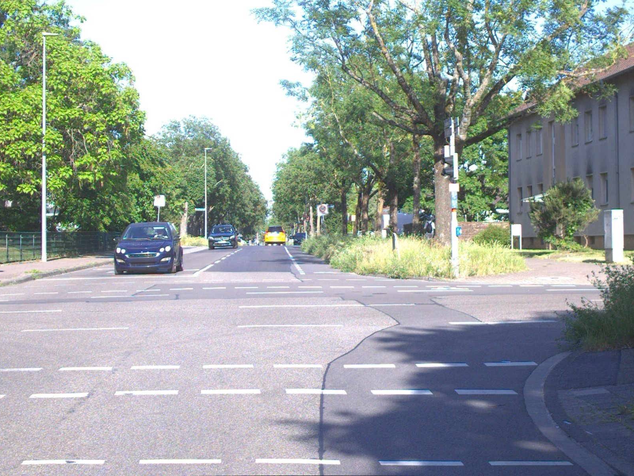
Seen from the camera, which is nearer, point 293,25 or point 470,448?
point 470,448

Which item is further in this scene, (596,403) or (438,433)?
(596,403)

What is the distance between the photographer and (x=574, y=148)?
62.4m

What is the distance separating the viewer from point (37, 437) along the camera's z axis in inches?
362

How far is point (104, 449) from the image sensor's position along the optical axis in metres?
8.82

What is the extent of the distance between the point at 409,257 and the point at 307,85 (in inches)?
914

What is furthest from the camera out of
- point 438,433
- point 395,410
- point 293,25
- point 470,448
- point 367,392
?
point 293,25

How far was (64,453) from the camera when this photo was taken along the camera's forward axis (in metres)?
8.54

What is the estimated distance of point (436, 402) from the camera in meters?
11.0

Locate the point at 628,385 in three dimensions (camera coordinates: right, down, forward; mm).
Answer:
(2670, 1254, 11695)

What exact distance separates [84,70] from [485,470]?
45.9 metres

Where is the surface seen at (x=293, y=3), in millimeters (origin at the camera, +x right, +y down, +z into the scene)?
(-680, -6629, 38708)

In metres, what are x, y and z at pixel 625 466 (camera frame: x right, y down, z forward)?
(1.89, 1.39, 8.32)

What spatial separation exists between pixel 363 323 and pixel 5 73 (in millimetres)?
35204

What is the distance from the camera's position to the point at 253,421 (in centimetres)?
995

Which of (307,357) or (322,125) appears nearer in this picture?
(307,357)

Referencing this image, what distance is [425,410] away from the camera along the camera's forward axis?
10525 mm

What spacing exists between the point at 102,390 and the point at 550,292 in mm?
15795

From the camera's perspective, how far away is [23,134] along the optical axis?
50336 mm

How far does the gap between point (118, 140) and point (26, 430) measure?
4411cm

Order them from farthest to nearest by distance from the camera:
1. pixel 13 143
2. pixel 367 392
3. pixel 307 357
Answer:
pixel 13 143, pixel 307 357, pixel 367 392

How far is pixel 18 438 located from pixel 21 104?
141 feet

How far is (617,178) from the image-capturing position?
57.3m
